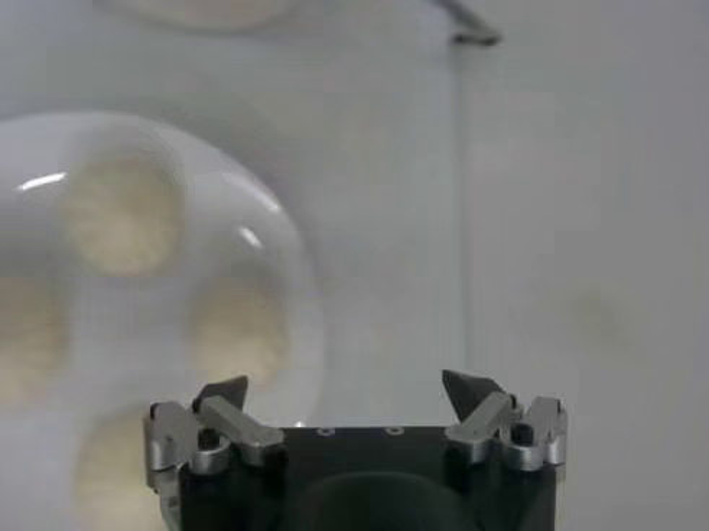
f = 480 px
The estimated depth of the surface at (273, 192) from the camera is 41.5 centimetres.
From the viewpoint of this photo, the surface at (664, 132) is 37.2 centimetres away.
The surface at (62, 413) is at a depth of 30.8 centimetres.
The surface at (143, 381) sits 33.8 centimetres from the camera.
